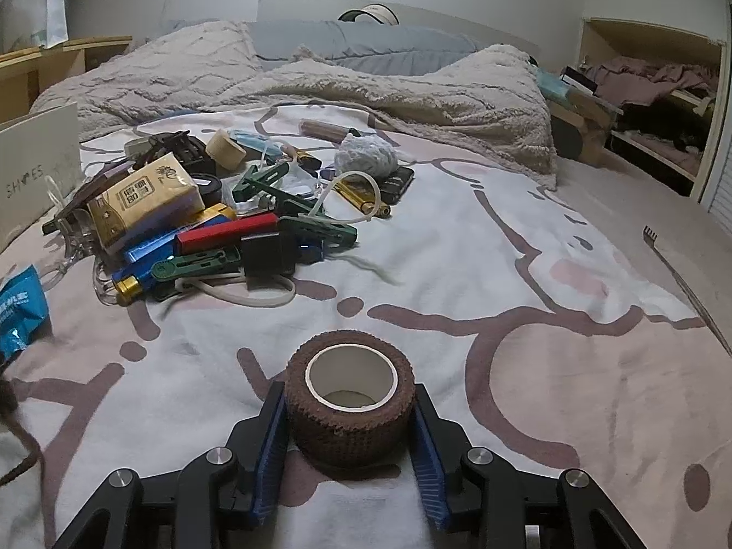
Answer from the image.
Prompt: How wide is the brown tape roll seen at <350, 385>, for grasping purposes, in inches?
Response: ~1.5 inches.

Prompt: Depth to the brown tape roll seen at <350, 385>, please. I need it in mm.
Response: ~118 millimetres.

